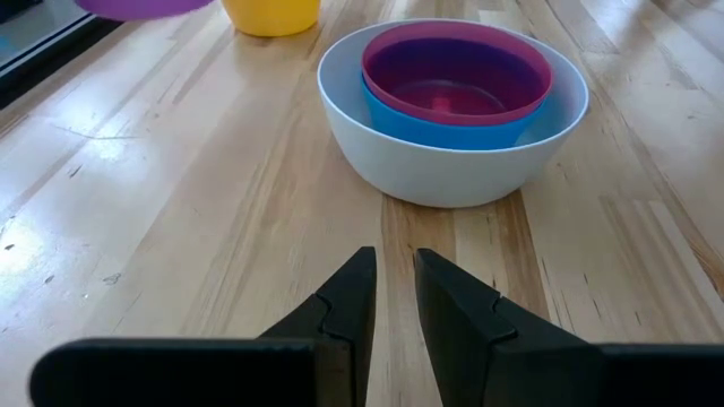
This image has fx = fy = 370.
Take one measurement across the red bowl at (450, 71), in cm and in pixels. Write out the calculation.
Real size ~ 11.8 cm
Edge pixels: (363, 73), (551, 73)
Apparent size = 551 - 363 = 188 px
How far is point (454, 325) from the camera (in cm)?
7.4
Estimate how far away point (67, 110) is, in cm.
30.3
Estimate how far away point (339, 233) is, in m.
0.214
